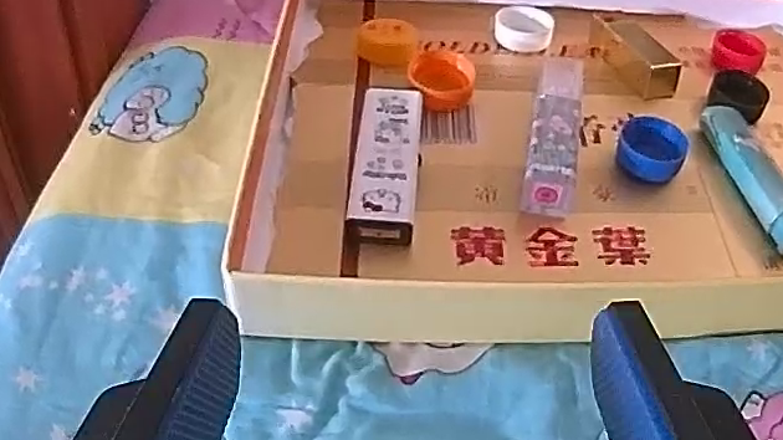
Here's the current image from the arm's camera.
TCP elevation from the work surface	11 centimeters
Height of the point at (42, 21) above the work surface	3 centimeters
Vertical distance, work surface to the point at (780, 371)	0 centimeters
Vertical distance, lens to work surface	21 centimeters
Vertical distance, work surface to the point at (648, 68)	2 centimeters
